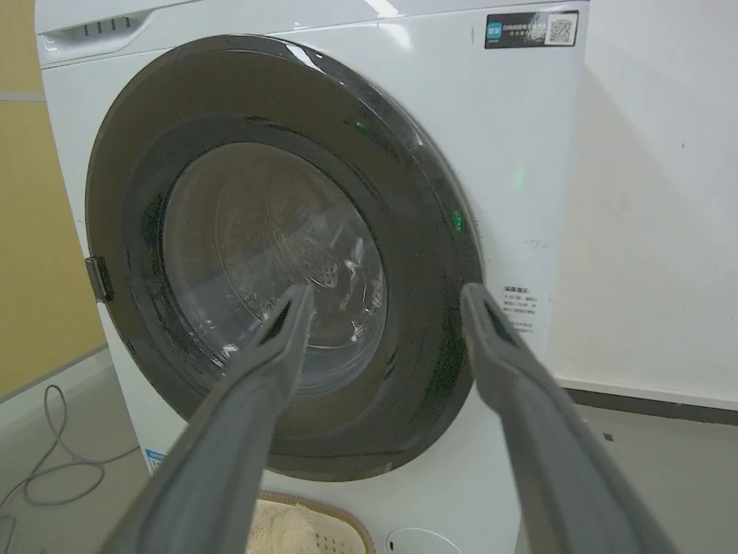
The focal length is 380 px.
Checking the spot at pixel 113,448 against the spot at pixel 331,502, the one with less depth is the spot at pixel 331,502.
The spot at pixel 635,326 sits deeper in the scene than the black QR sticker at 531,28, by 513mm.
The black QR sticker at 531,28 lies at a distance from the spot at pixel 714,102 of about 595mm.
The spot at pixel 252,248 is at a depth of 481mm.
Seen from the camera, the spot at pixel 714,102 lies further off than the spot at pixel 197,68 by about 273mm.
